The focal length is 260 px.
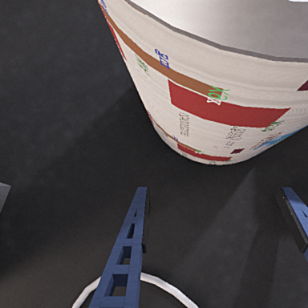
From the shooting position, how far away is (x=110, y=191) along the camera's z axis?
0.451 feet

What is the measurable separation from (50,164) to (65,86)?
44 millimetres

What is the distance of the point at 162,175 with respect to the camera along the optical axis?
0.136 meters

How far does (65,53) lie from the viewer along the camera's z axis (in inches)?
6.03

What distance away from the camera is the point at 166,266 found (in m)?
0.128

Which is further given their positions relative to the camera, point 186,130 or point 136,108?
point 136,108

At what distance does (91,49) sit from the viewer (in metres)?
0.152

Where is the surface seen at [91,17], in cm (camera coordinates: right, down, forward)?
(-3.6, -7.9, 15.5)

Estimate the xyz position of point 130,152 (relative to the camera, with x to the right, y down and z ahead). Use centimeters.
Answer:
(-1.2, -0.1, 14.0)

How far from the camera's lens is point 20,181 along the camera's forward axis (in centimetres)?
14.4

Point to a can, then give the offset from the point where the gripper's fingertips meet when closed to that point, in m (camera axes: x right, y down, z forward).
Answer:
[242,67], offset (-0.017, -0.030, -0.092)

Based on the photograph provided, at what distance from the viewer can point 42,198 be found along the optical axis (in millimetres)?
141

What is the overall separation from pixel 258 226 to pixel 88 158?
0.306 ft

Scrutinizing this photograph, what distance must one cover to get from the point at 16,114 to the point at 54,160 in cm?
3.5

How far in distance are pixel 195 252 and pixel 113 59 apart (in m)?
0.112

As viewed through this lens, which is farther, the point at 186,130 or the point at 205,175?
the point at 205,175

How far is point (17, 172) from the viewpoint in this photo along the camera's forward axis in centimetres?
14.5
